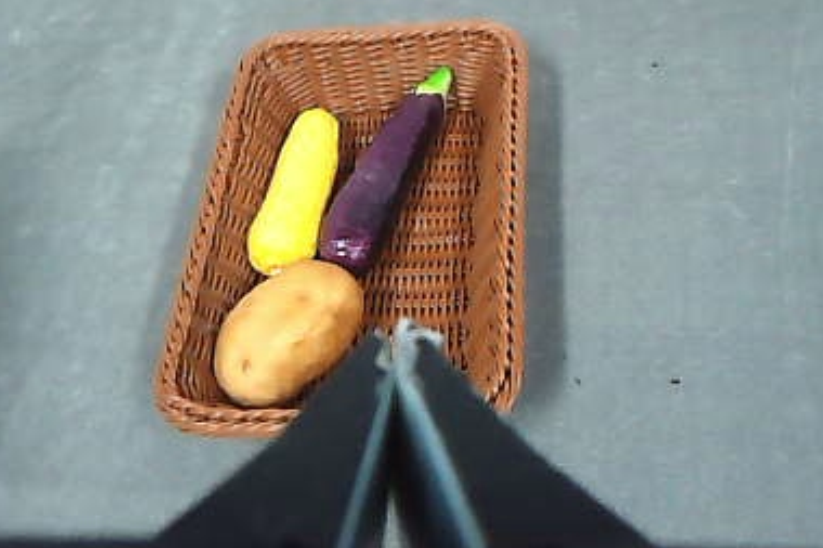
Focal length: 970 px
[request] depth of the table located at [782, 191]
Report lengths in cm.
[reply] 61 cm
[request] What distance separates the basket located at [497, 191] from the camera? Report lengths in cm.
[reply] 57 cm
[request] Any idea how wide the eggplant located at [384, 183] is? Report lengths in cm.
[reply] 4 cm
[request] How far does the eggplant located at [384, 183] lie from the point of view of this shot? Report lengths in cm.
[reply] 59 cm
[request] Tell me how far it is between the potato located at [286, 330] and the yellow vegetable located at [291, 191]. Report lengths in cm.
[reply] 10 cm
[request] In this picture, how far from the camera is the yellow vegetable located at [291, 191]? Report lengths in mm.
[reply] 588 mm
